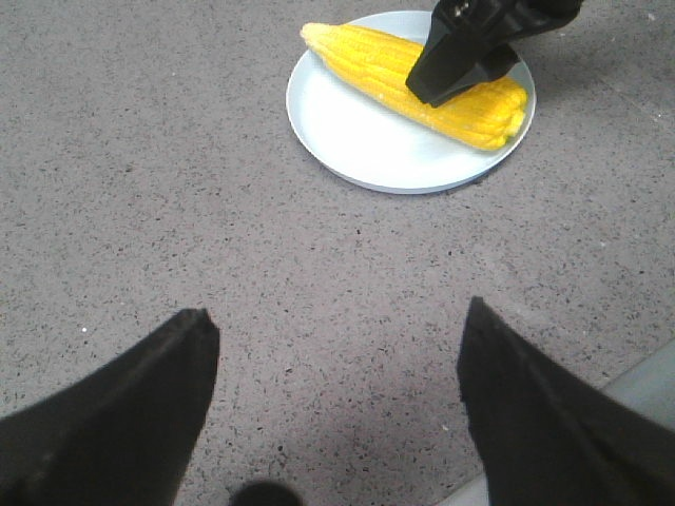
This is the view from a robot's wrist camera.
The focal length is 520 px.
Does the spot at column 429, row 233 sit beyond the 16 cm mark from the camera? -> Yes.
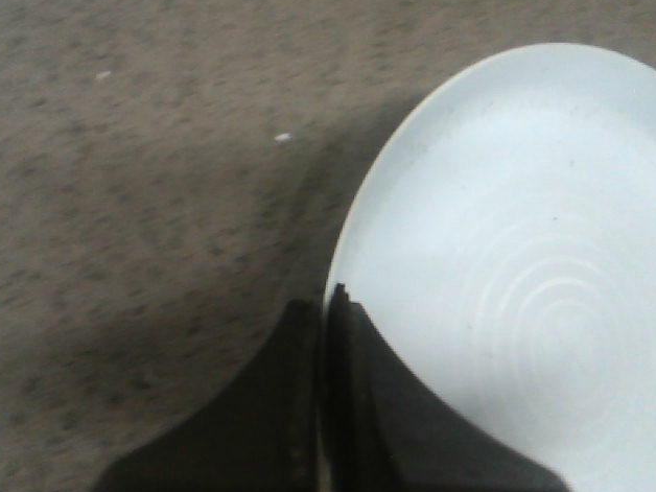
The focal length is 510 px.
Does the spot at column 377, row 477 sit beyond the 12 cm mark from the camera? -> No.
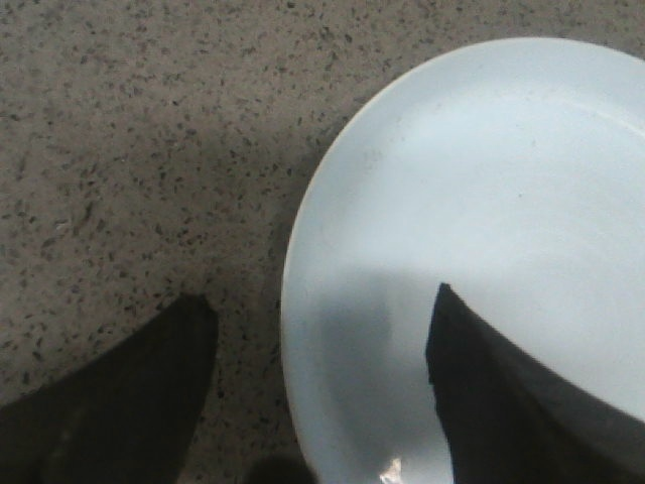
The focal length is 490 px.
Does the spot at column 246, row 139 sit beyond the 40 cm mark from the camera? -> No.
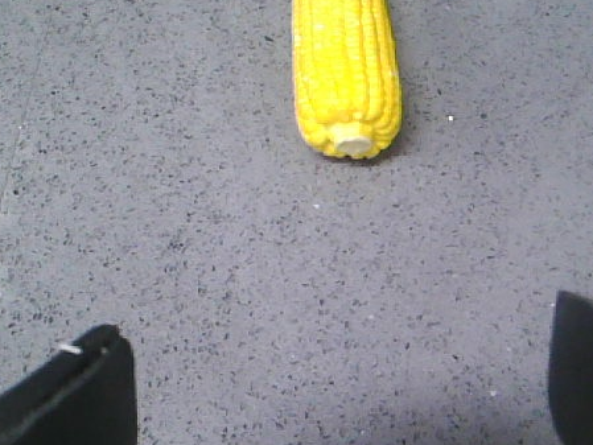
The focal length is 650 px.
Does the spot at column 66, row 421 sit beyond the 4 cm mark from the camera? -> Yes.
